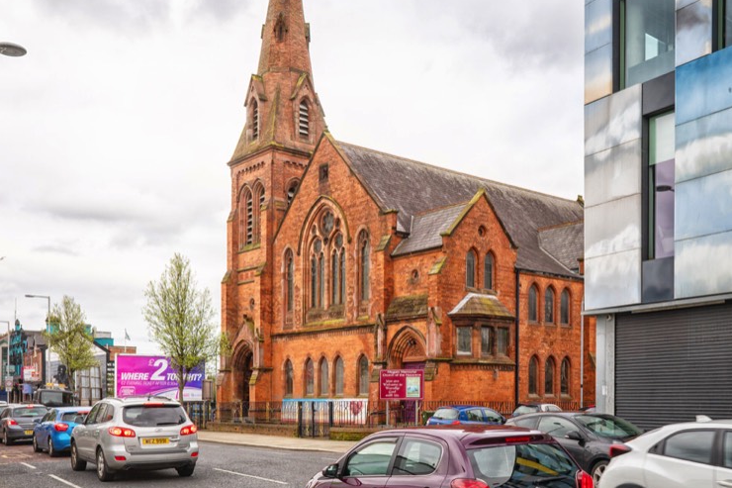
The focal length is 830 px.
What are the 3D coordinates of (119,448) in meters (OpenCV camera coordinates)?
(-4.68, 3.89, 15.85)

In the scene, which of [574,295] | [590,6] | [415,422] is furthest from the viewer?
[574,295]

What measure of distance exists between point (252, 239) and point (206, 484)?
125 feet

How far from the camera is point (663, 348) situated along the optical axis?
19104 millimetres

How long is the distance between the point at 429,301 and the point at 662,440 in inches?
1166

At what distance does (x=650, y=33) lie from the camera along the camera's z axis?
20.4m

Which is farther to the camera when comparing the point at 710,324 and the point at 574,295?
the point at 574,295

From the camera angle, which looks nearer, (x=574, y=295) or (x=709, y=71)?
(x=709, y=71)

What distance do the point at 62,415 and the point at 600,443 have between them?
53.1 ft

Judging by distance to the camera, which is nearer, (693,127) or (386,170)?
(693,127)

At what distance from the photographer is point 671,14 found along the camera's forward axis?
19865 mm

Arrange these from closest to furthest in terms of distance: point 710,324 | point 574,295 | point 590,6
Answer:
point 710,324 → point 590,6 → point 574,295

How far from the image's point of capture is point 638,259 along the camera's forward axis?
19.6 metres

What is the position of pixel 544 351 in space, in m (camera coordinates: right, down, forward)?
(9.44, 5.70, 43.70)

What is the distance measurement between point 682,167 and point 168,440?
12.4m

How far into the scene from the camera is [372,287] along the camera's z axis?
4273 cm

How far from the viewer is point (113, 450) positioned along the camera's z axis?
52.1ft

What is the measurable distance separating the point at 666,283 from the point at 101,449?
1265 centimetres

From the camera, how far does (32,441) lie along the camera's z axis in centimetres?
2968

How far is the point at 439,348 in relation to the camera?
38.2 m

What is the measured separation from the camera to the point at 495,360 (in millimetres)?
39565

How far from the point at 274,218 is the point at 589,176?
105ft

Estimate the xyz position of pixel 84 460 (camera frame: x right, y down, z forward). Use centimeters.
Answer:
(-606, 468, 1801)
